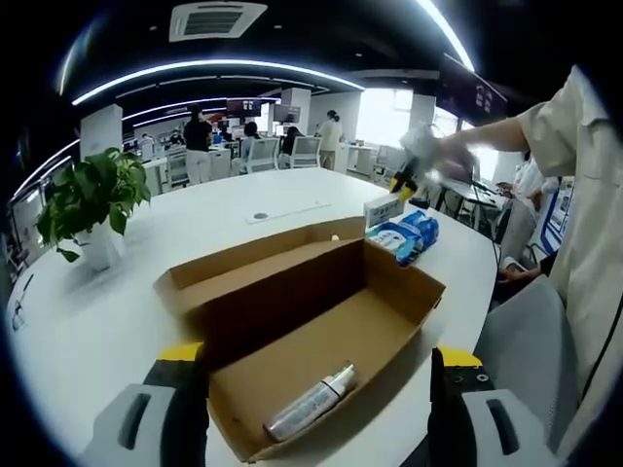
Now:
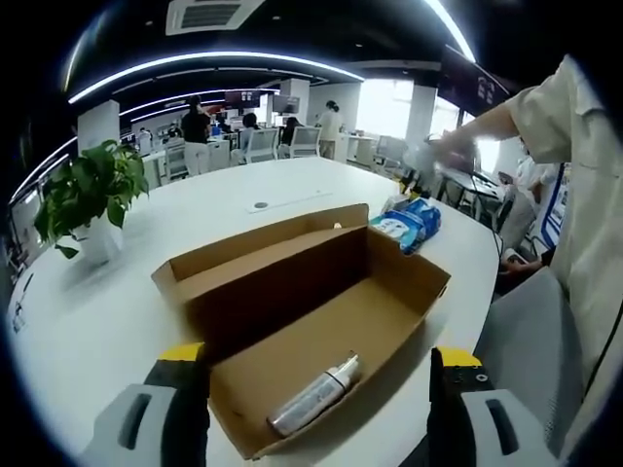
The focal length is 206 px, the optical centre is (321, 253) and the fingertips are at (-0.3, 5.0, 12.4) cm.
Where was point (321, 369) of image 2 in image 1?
[318, 378]
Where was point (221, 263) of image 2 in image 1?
[221, 273]
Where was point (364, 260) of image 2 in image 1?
[361, 272]
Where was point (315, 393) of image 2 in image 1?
[311, 401]
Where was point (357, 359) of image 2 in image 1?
[353, 368]
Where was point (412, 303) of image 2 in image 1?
[407, 313]
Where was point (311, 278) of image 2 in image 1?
[309, 290]
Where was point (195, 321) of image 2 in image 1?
[195, 329]
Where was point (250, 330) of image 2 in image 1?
[249, 339]
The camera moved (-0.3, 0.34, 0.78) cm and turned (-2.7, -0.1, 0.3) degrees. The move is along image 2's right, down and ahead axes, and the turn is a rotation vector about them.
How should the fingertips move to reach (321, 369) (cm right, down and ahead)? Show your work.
Same point in image 1: (318, 378)
Lens distortion: too large to triangulate
Depth ≈ 21.2 cm
Right of the camera ≈ 0.1 cm
Down from the camera ≈ 13.6 cm
Offset = (right, down, depth) - fingertips = (0.1, 13.6, 21.2) - (-0.3, 5.0, 12.4) = (0.4, 8.6, 8.8) cm
Would the fingertips close on that exact spot? no
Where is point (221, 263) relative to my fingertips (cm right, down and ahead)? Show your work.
Same point in image 1: (221, 273)
Lens distortion: small
With the camera's turn undone = (221, 273) rotated by (2.7, 0.1, -0.3) degrees = (222, 264)
Disparity in x = 222 - 221 = 1 px, too small to triangulate
Depth ≈ 32.5 cm
Right of the camera ≈ -17.2 cm
Down from the camera ≈ 1.7 cm
Offset = (right, down, depth) - fingertips = (-17.2, 1.7, 32.5) - (-0.3, 5.0, 12.4) = (-16.9, -3.3, 20.1) cm
Would the fingertips close on that exact spot? no
